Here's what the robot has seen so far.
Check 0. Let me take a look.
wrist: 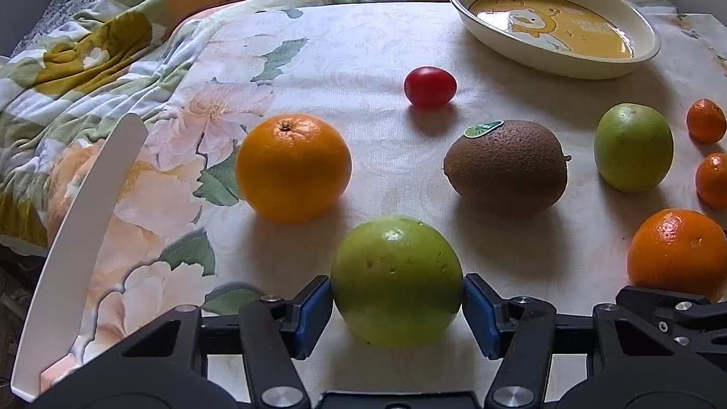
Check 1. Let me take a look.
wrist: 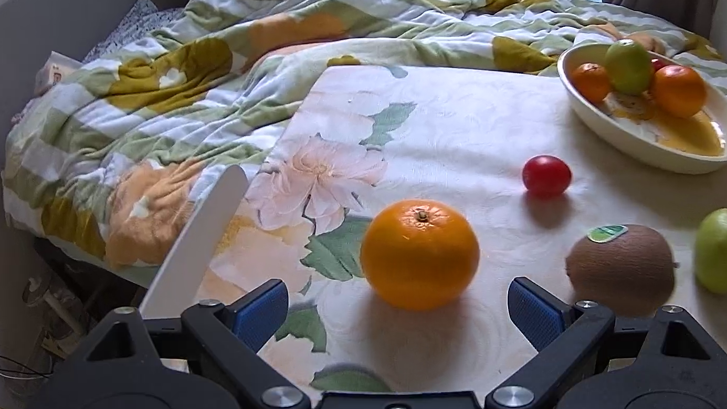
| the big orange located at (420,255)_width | 5.6 cm. |
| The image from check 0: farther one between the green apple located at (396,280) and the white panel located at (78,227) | The white panel. |
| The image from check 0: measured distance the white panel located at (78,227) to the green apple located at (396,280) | 18.0 cm. |
